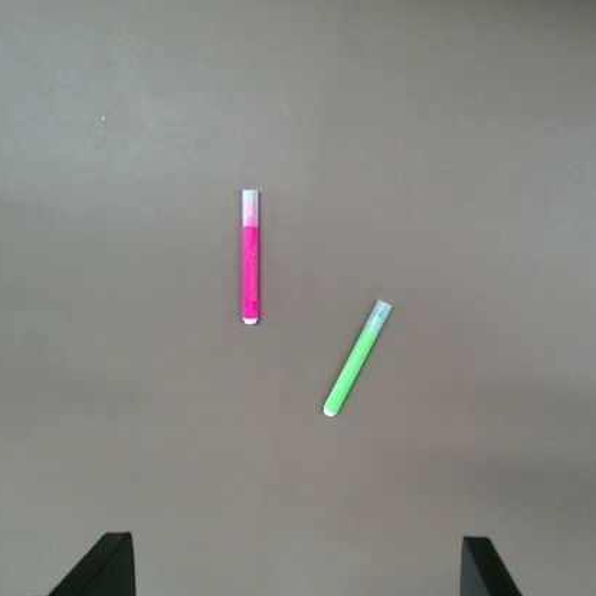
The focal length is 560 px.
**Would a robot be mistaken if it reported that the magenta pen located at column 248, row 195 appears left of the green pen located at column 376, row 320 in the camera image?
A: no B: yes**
A

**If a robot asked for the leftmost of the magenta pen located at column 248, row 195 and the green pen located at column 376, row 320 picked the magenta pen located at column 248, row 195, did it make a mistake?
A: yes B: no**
B

